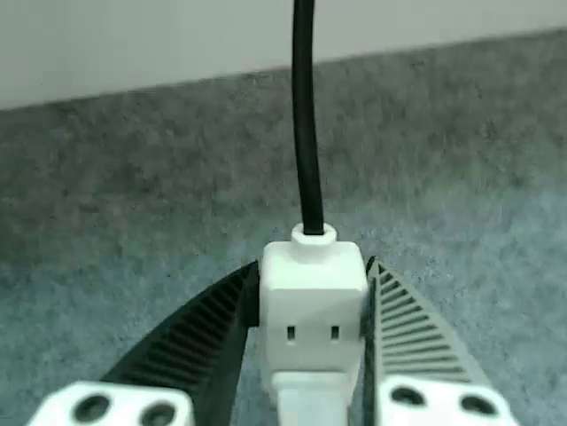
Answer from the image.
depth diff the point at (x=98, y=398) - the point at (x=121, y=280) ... -0.12 m
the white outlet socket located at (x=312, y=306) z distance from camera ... 0.11 m
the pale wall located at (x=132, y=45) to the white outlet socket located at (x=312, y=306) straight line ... 0.19 m
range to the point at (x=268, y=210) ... 0.21 m
